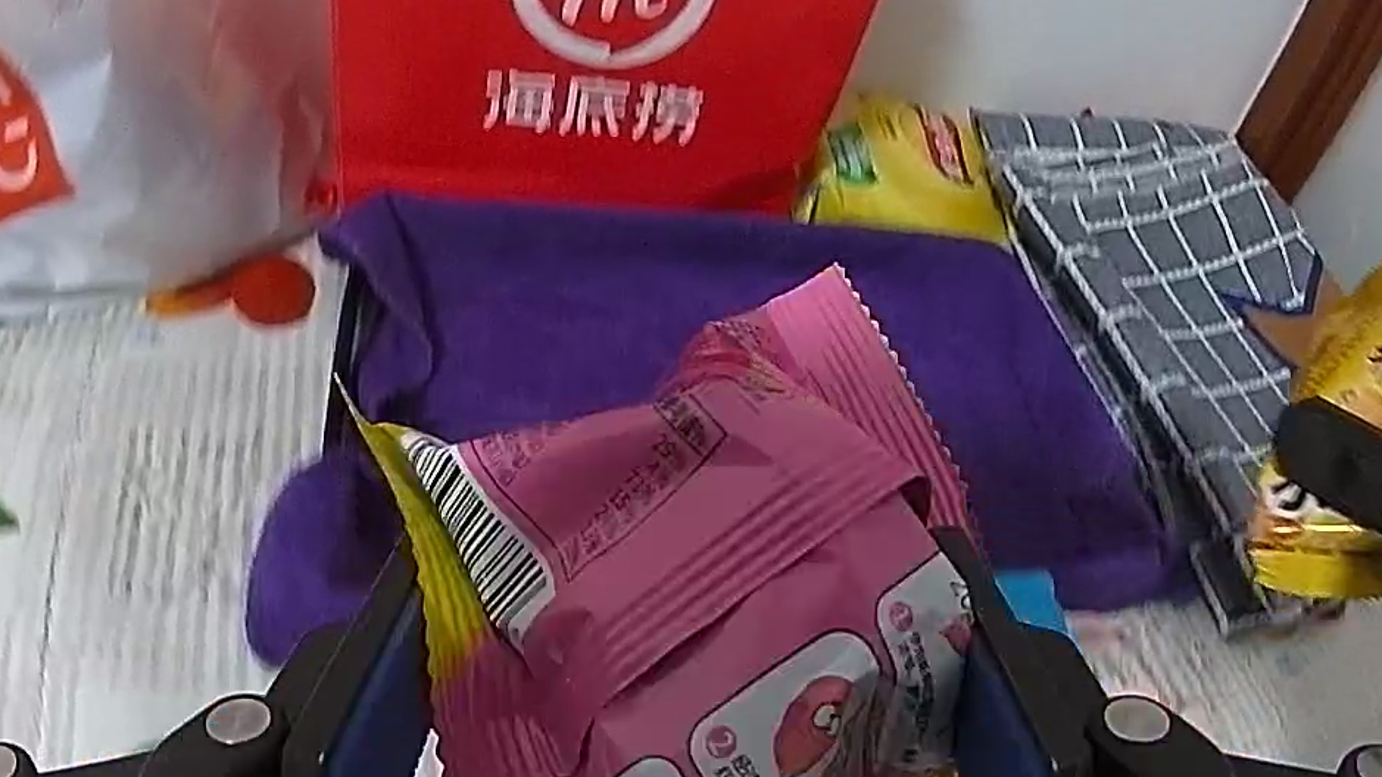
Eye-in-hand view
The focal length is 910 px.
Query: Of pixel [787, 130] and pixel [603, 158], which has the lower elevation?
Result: Pixel [603, 158]
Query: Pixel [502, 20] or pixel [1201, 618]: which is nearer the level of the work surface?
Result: Pixel [1201, 618]
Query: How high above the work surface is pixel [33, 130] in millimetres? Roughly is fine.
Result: Around 105 mm
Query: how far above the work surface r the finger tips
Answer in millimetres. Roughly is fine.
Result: Around 177 mm
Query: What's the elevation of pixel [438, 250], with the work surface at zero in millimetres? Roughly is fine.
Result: Around 15 mm
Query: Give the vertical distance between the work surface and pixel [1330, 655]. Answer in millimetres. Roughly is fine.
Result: Around 0 mm
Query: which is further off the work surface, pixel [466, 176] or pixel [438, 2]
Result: Pixel [438, 2]
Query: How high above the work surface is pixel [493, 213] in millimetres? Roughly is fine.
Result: Around 31 mm
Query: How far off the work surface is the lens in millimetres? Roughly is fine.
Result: Around 290 mm
